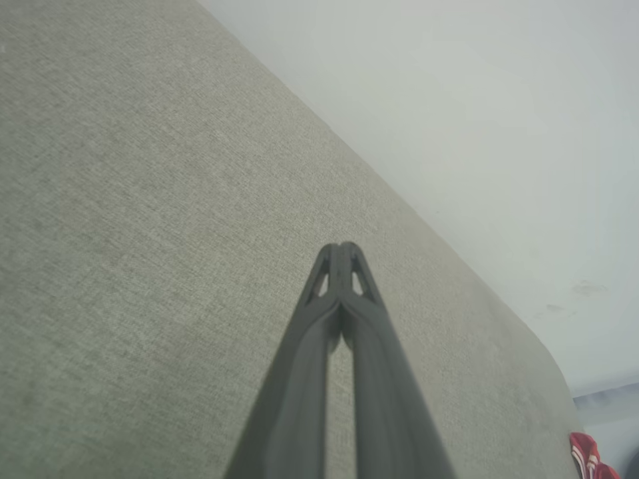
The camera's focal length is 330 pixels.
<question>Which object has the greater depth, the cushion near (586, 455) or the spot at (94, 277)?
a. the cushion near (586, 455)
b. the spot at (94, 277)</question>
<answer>a</answer>
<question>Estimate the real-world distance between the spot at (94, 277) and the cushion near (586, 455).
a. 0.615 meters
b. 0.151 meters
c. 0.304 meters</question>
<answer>a</answer>
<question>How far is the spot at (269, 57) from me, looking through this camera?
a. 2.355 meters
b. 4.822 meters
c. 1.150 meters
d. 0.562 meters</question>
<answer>d</answer>
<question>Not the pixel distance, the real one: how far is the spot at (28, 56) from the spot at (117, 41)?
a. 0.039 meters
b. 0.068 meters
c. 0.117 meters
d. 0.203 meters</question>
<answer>b</answer>
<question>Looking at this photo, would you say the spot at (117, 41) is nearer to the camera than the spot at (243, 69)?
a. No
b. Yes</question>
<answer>b</answer>
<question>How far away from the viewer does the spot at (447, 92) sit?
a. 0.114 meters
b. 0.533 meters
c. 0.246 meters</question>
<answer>b</answer>
